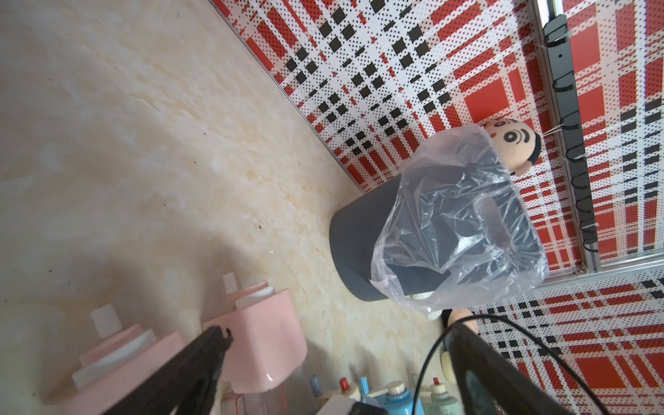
[request] Say the depth of the pink sharpener located at 265,337. Report lengths in centimeters. Just the number.
[reply] 18.9
[request] The surface at 285,45: less than 80 cm from camera? Answer yes or no.
[reply] yes
[request] What distance is the surface at 568,374 from the camera at, in centimeters? Just the number.
[reply] 67.1
[request] Depth to the surface at 75,371, please. Report lengths in centimeters. Just the number.
[reply] 15.6
[request] How far does the camera sit from the surface at 543,100, in centimeters? Just the number.
[reply] 48.6
[request] need distance the surface at 372,341 to the pink sharpener located at 265,337
Report lengths in centimeters. Just the number.
[reply] 30.6
[request] Has the surface at 349,285 got more than 20 cm of space between it and the camera? Answer yes or no.
[reply] yes
